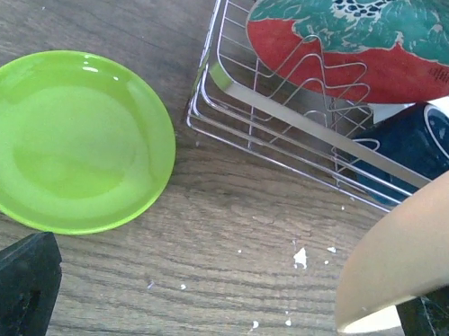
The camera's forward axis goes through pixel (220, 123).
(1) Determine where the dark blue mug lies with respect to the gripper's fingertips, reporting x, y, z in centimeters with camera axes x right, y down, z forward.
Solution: (18.6, -2.1, 23.2)
